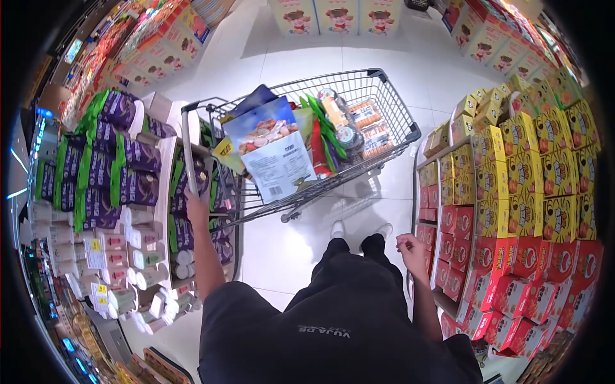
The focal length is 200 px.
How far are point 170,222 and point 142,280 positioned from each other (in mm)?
354

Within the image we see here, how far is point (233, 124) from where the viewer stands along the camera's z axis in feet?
1.795

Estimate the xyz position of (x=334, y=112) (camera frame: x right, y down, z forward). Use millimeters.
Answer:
(96, -313, 698)

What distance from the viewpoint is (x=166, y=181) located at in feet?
2.535

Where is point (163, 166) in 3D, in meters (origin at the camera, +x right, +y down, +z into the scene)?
(-0.727, -0.143, 0.779)

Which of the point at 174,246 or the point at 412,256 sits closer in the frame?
the point at 412,256

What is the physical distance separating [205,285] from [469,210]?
958 mm

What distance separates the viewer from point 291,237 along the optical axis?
1.415 meters

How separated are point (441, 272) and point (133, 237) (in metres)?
1.486

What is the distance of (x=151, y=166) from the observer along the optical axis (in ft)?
2.356

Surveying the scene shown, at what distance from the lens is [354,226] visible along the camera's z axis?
1358 mm

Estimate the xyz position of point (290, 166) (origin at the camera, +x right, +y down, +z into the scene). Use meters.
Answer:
(-0.062, -0.095, 0.635)

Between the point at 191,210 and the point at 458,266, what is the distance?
3.438 ft

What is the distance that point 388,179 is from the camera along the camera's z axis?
1.356m

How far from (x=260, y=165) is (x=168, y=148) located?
1.897 feet

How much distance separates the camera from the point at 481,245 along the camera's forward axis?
0.490 meters

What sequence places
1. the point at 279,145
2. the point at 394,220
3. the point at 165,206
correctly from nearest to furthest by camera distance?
the point at 279,145, the point at 165,206, the point at 394,220

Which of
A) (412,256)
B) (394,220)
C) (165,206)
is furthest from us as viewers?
(394,220)

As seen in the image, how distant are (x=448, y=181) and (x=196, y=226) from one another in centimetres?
107.7

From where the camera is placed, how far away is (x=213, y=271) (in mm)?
403

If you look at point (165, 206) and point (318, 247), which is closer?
point (165, 206)

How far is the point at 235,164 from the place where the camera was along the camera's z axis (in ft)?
2.106

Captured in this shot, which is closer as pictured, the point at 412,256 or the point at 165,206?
the point at 412,256
